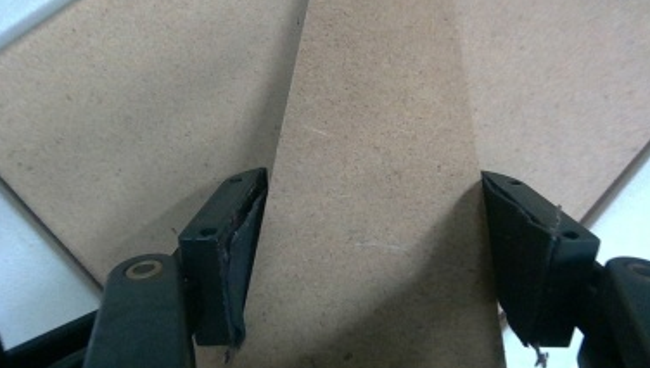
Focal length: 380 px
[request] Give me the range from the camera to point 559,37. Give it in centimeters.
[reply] 12.5
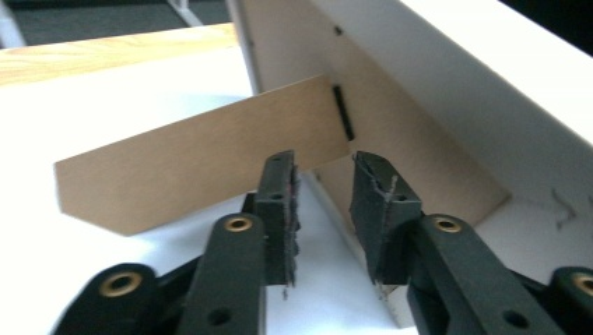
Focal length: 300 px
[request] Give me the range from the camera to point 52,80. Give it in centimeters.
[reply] 27.7
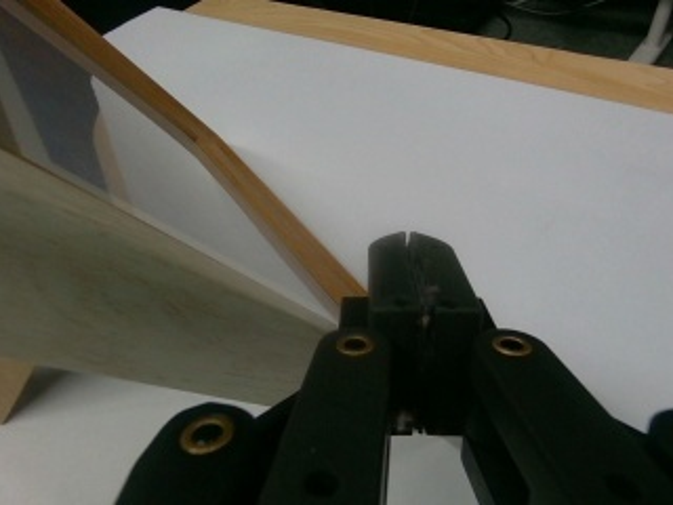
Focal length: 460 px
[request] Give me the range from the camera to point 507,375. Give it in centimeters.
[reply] 6.4
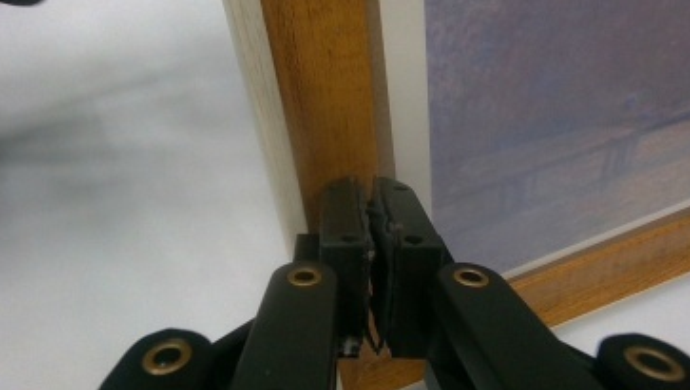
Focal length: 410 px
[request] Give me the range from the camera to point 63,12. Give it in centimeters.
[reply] 30.9
